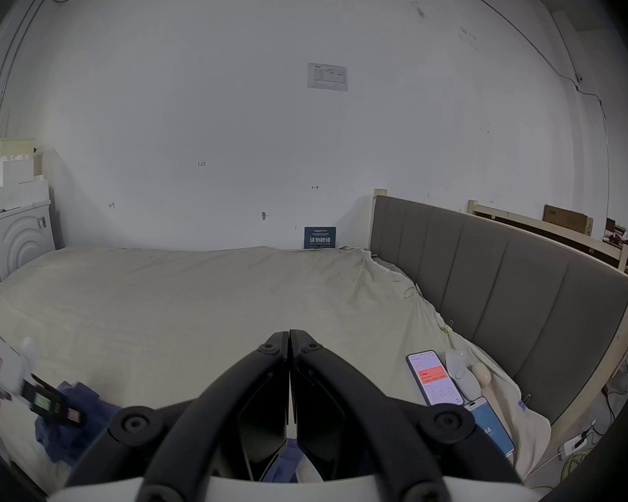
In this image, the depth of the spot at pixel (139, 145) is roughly 87.2 centimetres.
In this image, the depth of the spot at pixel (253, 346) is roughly 46.4 centimetres.
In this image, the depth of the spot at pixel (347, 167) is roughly 112.8 centimetres.
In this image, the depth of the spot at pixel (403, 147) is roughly 113.8 centimetres.
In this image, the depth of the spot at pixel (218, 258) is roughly 95.3 centimetres.
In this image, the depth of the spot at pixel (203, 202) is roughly 105.1 centimetres.
